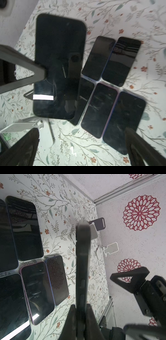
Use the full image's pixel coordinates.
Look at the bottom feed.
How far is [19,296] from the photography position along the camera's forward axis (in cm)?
21.0

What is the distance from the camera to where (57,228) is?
1.138ft

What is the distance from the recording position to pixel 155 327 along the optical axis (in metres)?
0.120

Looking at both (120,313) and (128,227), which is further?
(120,313)

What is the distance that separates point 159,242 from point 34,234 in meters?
0.709

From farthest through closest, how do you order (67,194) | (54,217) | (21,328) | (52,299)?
(67,194) → (54,217) → (52,299) → (21,328)

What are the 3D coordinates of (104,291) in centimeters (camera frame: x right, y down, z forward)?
(15.1, 23.2, 66.6)

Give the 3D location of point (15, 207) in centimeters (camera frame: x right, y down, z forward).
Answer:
(-16.5, -11.4, 22.2)

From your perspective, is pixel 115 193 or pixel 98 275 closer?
pixel 98 275

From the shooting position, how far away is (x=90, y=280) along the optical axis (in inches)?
20.20

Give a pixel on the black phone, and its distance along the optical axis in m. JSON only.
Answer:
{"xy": [82, 260], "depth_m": 0.057}

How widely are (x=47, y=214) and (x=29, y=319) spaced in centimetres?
29.1

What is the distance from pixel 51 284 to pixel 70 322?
0.241m

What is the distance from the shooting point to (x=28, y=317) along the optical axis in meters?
0.223

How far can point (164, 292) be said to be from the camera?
17.6 centimetres

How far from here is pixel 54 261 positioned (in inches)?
11.95

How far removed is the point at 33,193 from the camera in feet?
0.899

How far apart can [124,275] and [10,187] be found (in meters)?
0.335
